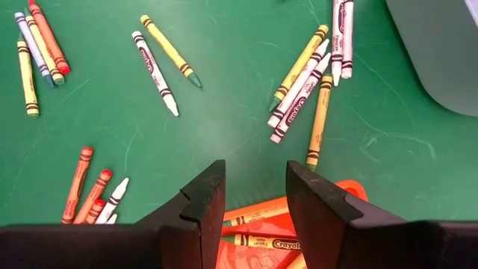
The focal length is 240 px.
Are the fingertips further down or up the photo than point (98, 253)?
up
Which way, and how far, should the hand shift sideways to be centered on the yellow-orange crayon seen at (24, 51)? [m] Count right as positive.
-0.226
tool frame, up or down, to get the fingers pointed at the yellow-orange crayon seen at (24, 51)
up
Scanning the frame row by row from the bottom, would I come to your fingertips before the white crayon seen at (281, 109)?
yes
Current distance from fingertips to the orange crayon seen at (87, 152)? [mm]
191
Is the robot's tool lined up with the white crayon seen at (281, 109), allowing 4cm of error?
yes
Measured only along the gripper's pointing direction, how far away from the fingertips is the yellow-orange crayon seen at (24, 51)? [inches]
6.3
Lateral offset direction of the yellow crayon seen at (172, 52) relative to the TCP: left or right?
left
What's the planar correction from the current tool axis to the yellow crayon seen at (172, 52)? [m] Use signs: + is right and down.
-0.072, -0.046
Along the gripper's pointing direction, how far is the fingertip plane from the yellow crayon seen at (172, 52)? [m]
0.143
